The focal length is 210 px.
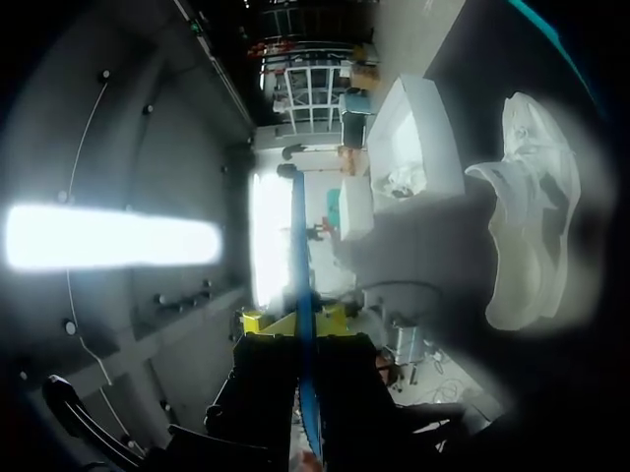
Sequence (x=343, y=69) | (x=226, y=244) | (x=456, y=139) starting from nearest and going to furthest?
(x=456, y=139) < (x=343, y=69) < (x=226, y=244)

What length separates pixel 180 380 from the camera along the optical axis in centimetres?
226.3

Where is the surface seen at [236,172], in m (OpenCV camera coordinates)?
(-1.863, -1.713, 5.000)

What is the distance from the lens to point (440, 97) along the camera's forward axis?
0.315 m

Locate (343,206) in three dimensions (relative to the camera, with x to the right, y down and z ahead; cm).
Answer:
(20.7, -19.5, 122.7)

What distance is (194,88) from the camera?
8.297 ft

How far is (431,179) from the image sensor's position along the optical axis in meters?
0.312

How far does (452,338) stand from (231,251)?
5184 mm

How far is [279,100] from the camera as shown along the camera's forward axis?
3486 millimetres

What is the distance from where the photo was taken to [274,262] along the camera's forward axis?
15.969 ft

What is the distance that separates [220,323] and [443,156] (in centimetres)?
478.5

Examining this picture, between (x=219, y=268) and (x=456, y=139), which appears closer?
(x=456, y=139)

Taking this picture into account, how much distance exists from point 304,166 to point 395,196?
4.507 metres

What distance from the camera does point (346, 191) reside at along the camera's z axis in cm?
109.8

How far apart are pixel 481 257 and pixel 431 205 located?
0.725 ft

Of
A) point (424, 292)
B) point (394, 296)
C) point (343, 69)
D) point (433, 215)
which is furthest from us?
point (343, 69)

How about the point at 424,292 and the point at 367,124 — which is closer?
the point at 424,292

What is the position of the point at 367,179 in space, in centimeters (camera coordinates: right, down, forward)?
(32.8, -32.7, 109.0)

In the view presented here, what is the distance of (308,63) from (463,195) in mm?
3151

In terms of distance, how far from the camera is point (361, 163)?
4131 millimetres

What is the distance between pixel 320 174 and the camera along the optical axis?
469.3 cm

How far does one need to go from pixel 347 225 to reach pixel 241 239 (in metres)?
4.337

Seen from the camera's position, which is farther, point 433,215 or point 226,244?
point 226,244
